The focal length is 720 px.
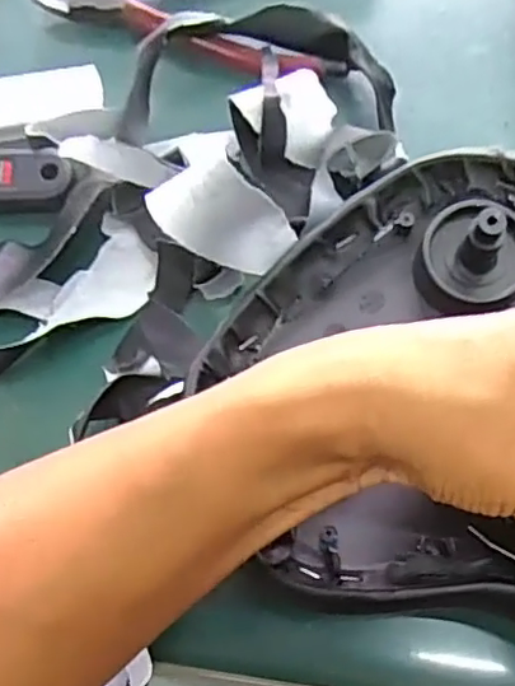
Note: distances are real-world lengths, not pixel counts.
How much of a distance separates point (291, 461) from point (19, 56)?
0.296 m

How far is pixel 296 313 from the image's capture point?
29.3 centimetres

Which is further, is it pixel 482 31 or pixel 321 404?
pixel 482 31

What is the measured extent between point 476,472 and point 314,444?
45mm

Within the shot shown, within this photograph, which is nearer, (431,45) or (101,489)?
(101,489)

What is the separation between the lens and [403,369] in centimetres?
18.2

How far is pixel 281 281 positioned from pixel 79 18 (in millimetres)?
190

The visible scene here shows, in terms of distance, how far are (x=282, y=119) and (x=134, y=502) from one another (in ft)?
0.729

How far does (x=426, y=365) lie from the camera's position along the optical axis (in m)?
0.183

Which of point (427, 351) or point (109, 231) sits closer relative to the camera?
point (427, 351)

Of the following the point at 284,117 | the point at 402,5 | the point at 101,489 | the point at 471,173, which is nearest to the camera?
the point at 101,489

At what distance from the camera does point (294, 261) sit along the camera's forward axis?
11.46 inches

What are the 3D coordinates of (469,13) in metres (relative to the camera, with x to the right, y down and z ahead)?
(0.102, -0.150, 0.381)

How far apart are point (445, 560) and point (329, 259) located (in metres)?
0.127

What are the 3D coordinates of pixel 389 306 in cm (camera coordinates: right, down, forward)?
(5.2, -1.2, 28.6)

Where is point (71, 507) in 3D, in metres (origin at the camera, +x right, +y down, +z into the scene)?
(-0.045, 0.040, 0.172)

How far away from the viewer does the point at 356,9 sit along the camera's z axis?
15.14 inches

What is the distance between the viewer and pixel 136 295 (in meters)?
0.341

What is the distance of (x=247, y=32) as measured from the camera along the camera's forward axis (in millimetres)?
373

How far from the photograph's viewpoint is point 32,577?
0.166 metres

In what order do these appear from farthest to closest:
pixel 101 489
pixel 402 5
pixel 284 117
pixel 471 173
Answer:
pixel 402 5
pixel 284 117
pixel 471 173
pixel 101 489

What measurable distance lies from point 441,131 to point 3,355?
22.2 centimetres

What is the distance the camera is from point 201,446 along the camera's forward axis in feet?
0.573
